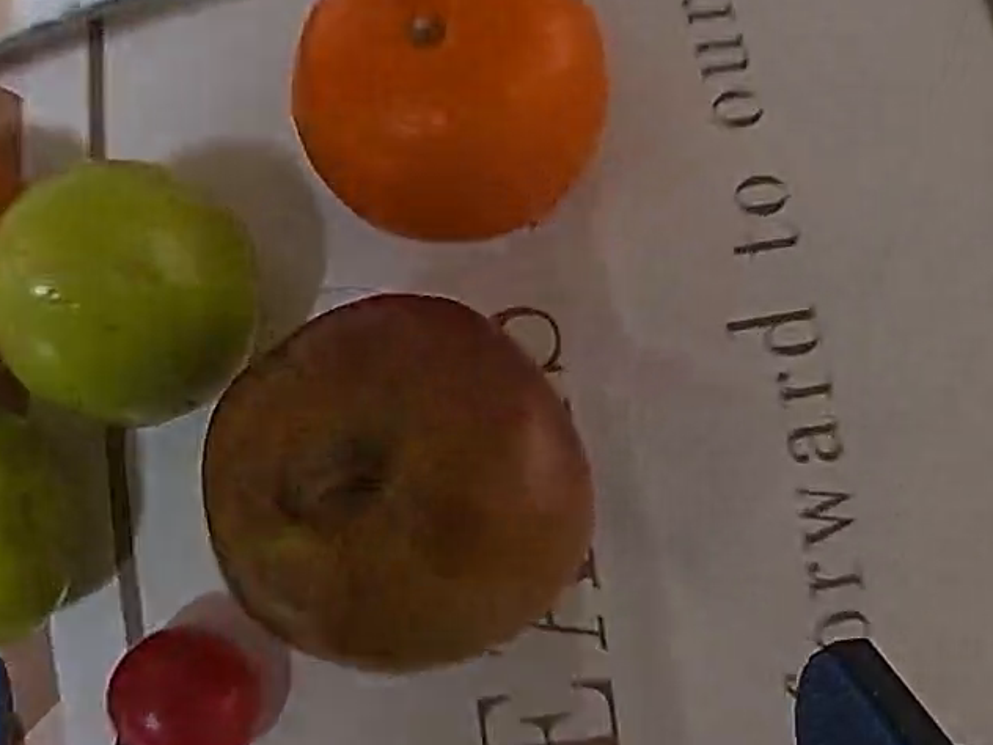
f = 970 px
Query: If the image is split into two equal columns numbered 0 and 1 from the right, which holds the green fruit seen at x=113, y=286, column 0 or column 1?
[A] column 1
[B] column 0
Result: A
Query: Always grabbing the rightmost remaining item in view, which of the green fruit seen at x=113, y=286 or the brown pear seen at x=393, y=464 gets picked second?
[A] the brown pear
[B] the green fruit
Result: B
